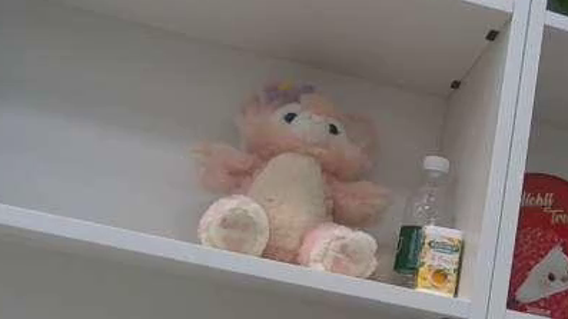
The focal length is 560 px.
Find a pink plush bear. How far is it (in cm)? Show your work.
Position in the image: (294, 206)
Edges: (198, 155), (386, 192)
Apparent span = sqrt((386 - 198)**2 + (192 - 155)**2) = 192 px
Actual span ~ 23.5 cm
Distance from the camera = focal length * actual span / apparent span = 560 * 23.5 / 192 = 68.5 cm
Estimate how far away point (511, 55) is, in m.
0.620
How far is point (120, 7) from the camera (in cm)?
76.4
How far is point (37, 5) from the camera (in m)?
0.780
